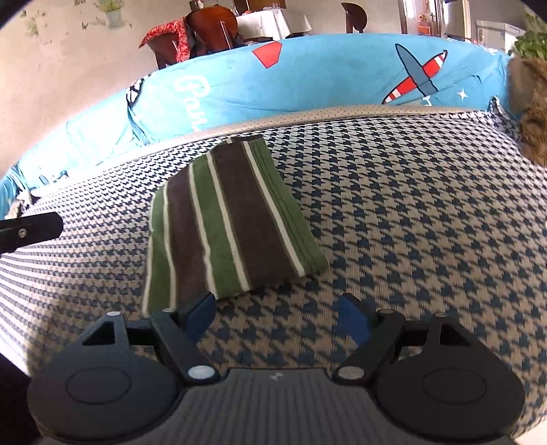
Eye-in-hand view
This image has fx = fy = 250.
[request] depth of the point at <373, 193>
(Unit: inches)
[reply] 11 in or so.
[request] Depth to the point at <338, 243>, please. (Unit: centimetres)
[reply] It's roughly 25 cm from the lens.
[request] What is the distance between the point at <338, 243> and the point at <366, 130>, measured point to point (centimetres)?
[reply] It's about 25 cm.
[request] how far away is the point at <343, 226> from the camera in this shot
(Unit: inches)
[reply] The point at <343, 226> sits about 11 in away.
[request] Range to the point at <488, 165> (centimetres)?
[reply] Around 27 cm.
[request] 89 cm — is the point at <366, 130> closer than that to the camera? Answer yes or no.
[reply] yes
